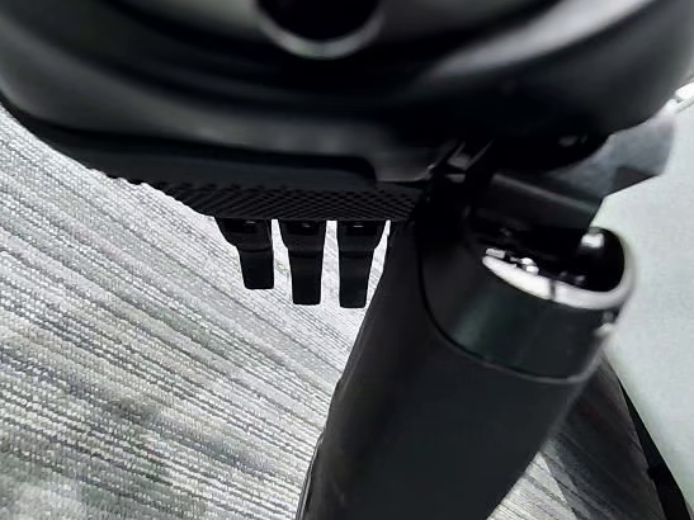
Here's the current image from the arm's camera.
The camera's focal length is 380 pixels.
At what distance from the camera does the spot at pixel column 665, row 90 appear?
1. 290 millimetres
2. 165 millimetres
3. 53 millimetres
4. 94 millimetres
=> 3
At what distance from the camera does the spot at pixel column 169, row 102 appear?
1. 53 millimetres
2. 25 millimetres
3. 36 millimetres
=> 1
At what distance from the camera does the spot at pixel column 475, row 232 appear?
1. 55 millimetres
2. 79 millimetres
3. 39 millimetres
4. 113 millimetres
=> 1
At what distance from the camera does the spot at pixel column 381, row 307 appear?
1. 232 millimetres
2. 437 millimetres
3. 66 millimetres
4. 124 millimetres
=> 3
